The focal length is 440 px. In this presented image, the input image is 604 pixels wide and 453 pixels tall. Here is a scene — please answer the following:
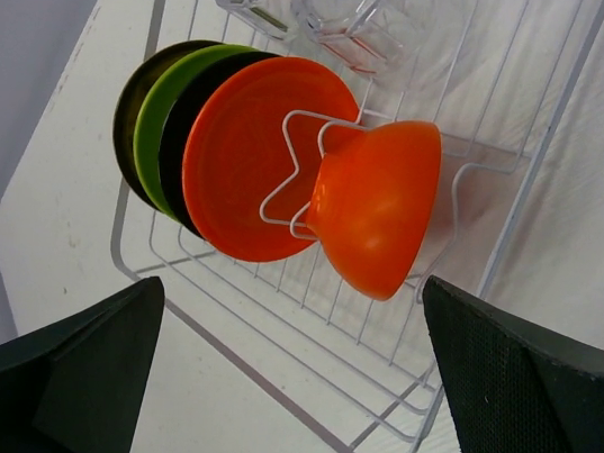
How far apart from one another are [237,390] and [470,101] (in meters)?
0.355

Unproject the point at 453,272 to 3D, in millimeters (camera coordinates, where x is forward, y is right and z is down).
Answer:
(321, 110, 33)

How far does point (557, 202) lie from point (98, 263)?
580 millimetres

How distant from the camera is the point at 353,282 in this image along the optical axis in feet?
0.854

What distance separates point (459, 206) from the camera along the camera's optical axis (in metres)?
0.317

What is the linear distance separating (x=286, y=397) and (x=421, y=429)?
0.214 meters

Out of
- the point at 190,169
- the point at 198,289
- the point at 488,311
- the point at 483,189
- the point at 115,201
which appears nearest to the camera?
the point at 488,311

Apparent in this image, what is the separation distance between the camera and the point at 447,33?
317mm

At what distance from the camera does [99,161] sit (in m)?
0.623

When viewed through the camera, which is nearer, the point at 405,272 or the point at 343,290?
the point at 405,272

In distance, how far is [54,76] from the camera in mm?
707

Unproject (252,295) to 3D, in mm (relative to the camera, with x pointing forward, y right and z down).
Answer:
(445, -50, 69)

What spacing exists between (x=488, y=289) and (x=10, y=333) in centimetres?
91.7

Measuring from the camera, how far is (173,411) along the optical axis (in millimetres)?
534

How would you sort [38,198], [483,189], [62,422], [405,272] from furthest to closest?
[38,198]
[483,189]
[405,272]
[62,422]

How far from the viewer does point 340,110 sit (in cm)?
32.8

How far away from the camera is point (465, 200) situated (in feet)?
1.031

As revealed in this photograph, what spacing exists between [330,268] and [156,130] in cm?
18.2

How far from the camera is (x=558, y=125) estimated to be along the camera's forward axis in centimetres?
27.7

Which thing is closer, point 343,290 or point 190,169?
point 190,169

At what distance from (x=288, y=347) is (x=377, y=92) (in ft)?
0.796

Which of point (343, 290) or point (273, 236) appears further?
point (343, 290)

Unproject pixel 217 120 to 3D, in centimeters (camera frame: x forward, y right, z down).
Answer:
(28.1, -5.4, -6.7)
